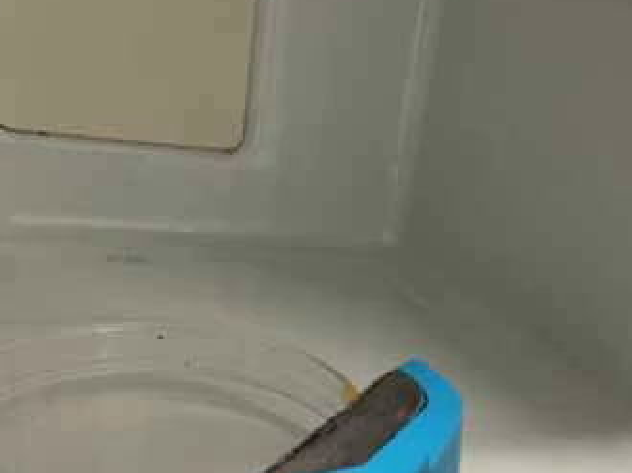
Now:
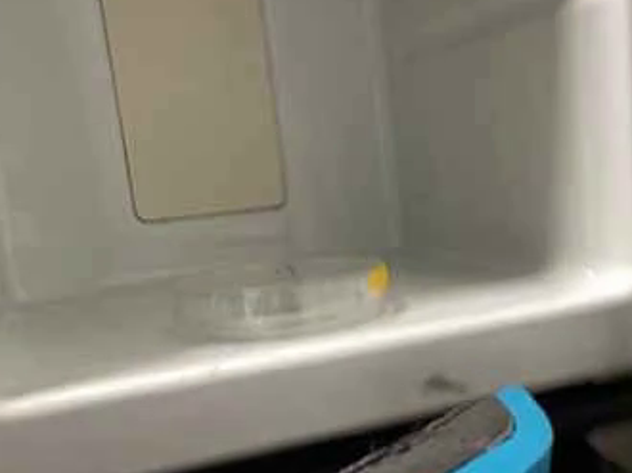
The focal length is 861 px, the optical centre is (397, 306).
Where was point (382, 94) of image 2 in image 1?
[423, 23]
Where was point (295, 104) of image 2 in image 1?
[292, 5]
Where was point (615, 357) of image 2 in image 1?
out of view
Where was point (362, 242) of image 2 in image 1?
[341, 230]
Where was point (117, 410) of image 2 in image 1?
out of view
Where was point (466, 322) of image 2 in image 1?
out of view
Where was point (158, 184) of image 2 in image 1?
[46, 80]
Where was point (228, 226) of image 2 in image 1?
[148, 168]
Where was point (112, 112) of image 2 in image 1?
out of view
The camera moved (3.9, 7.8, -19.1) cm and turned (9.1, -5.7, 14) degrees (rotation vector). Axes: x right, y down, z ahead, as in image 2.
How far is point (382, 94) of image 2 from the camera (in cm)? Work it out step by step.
In image 1: (423, 23)
Lens distortion: small
Without the rotation = (423, 23) rotated by (-9.1, 5.7, -14) degrees = (455, 158)
Disparity in x = 455 - 382 = 73 px
Pixels from centre = 455 - 397 = 58 px
Depth = (focal length * move right - pixels from centre * move ahead) / disparity = (861 * 3.9 - 58 * (-19.1)) / 73 = (3357.9 - (-1107.8)) / 73 = 4465.7 / 73 = 61.2 cm
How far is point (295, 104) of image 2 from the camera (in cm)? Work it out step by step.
In image 1: (292, 5)
Lens distortion: small
Without the rotation = (292, 5) rotated by (-9.1, 5.7, -14) degrees = (330, 175)
Disparity in y = 175 - 104 = 71 px
Pixels from centre = 175 - 306 = -131 px
Depth = (focal length * move down - pixels from centre * move ahead) / disparity = (861 * 7.8 - (-131) * (-19.1)) / 71 = (6715.8 - 2502.1) / 71 = 4213.7 / 71 = 59.3 cm
